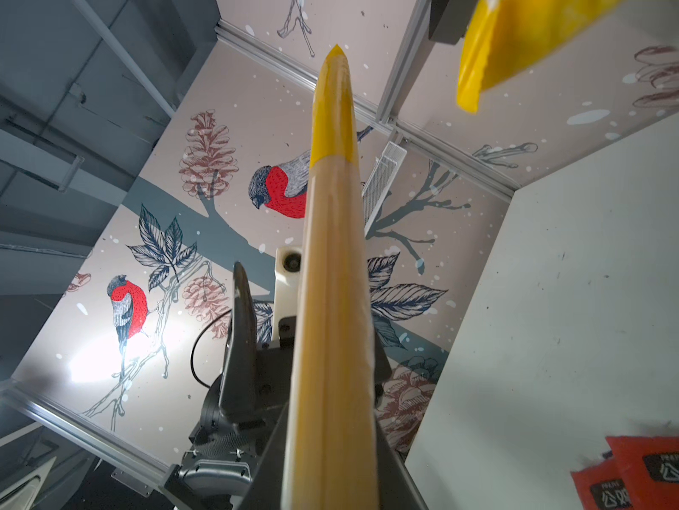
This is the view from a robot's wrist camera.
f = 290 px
Depth estimate for the point at (536, 389), please. Report lengths in inches.
Answer:
It's 18 in away.
closer one? the point at (304, 387) / the point at (400, 380)
Answer:
The point at (304, 387), by the look of it.
Depth to the point at (532, 459), please. Report lengths in inches.
Answer:
The depth is 16 in.
I need to know if the point at (386, 161) is closer than 66 in to the camera. Yes or no?
Answer:
Yes
How far back from the lens is the point at (76, 323) in inches?
Answer:
Around 28 in.
For the log: distance between the point at (532, 459) and the point at (400, 380) in inches?
Answer:
That's roughly 15 in.
Looking at this photo, what's the depth of the point at (276, 67) in inches?
Answer:
Roughly 32 in from the viewpoint.
Please give distance of the point at (386, 161) from the point at (536, 389). Report lengths in inches.
Answer:
Best guess: 21 in.
